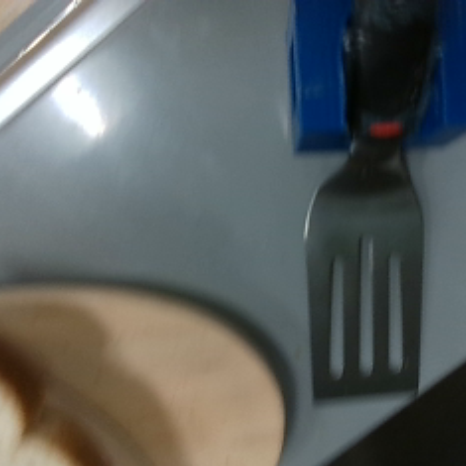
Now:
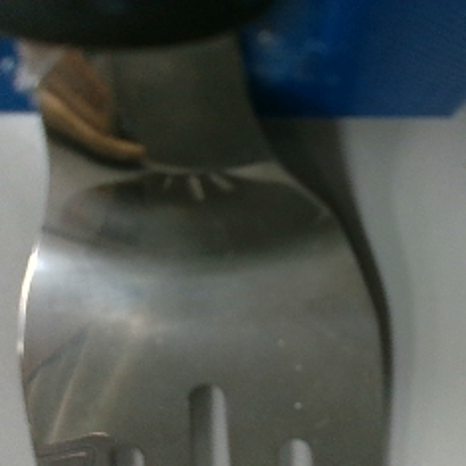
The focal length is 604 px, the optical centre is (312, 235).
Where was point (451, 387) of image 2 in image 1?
[446, 237]
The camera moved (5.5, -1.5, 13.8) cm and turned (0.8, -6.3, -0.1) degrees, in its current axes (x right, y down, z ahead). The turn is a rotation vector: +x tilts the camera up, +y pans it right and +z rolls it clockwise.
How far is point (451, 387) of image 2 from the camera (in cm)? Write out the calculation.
Match in image 1: (446, 237)
Lens distortion: small
Without the rotation = (446, 237) rotated by (-0.8, 6.3, 0.1) degrees = (518, 246)
Shift in y = 246 − 387 = -141 px
Pixels from centre = 246 − 235 = 11 px
Depth = (focal length × move down − pixels from centre × move ahead) ÷ shift = (604 × (-1.5) − 11 × 13.8) ÷ (-141) = (-906 − 151.8) ÷ (-141) = -1057.8 ÷ (-141) = 7.5 cm
